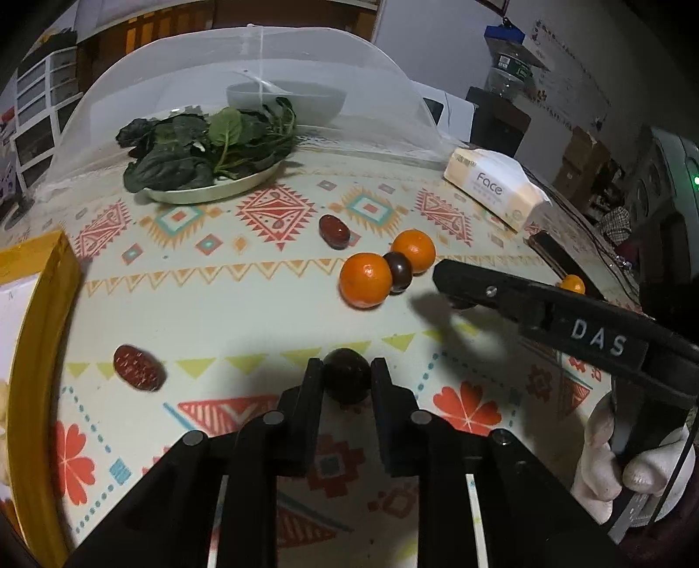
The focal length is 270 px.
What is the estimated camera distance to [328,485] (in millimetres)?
104

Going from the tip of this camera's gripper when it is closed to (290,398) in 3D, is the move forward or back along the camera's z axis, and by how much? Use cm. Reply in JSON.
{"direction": "back", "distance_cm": 3.7}

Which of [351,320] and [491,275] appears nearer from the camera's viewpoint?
[491,275]

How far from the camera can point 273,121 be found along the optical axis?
24.1cm

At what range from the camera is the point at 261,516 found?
42mm

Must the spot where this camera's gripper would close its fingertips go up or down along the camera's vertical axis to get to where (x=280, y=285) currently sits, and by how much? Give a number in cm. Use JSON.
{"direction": "up", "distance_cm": 4.2}

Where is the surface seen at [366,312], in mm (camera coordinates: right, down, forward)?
(13, 10, 174)

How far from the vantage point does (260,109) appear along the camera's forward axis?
243 millimetres

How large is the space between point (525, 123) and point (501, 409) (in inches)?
67.88

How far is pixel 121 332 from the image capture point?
124 millimetres

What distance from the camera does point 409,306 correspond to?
0.604 feet

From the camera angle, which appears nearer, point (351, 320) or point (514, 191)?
point (351, 320)

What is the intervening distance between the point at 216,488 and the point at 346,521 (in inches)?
2.73

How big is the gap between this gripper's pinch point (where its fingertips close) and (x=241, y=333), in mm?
65

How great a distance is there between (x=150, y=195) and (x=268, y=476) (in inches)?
10.30

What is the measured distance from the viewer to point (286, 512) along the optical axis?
9.1 cm

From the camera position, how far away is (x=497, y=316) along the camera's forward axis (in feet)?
0.643

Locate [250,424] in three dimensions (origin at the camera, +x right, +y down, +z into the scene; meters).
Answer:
(-0.031, 0.040, 0.074)

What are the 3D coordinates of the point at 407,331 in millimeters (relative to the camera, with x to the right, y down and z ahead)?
(39, 23, 170)

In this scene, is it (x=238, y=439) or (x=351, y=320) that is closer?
(x=238, y=439)

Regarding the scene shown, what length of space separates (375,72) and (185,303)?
1.340 ft

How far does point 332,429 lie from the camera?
123 millimetres

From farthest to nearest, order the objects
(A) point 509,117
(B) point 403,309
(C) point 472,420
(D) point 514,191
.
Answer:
(A) point 509,117 → (D) point 514,191 → (B) point 403,309 → (C) point 472,420

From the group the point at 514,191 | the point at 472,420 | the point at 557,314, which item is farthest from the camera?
the point at 514,191

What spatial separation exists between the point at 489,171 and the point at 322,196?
227 millimetres

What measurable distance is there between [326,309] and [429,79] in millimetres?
1554

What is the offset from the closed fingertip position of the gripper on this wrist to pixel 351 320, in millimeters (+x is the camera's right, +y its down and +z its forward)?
(3, -20, 37)
